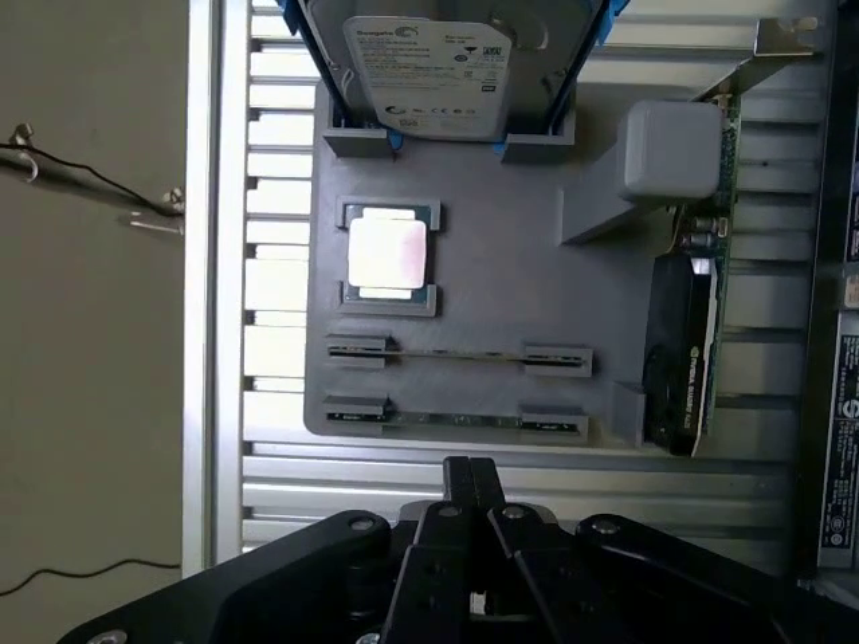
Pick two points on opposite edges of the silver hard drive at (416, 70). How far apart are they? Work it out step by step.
True size ≈ 10.2 cm
Edges: (328, 70), (577, 70)
Apparent size = 577 - 328 = 249 px
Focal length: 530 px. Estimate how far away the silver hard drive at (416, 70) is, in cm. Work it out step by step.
Distance from the camera = focal length · true size / apparent size = 530 · 10.2 / 249 = 21.7 cm
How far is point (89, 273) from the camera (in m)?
1.19
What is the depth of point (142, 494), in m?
1.21
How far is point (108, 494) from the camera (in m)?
1.22
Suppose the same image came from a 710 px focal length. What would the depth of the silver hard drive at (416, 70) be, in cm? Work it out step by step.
Distance from the camera = focal length · true size / apparent size = 710 · 10.2 / 249 = 29.1 cm
